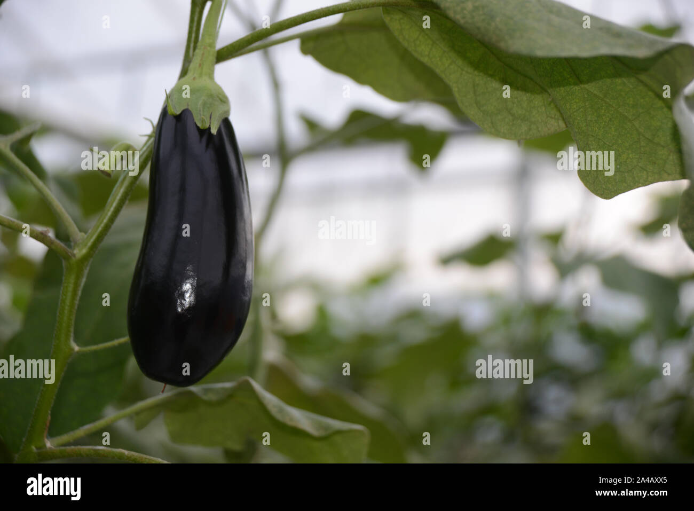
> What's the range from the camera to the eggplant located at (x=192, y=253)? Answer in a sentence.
The camera sees the eggplant located at (x=192, y=253) at a depth of 49.2 centimeters.
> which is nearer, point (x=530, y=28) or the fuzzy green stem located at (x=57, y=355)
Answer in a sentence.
Between point (x=530, y=28) and the fuzzy green stem located at (x=57, y=355), the one that comes first in depth is point (x=530, y=28).
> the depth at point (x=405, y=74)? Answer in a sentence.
From the viewpoint of this photo, point (x=405, y=74) is 71.2 centimeters away.
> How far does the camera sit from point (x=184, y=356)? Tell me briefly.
Point (x=184, y=356) is at a depth of 50.1 centimeters.
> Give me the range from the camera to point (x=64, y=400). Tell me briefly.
The depth at point (x=64, y=400) is 69.0 centimeters.
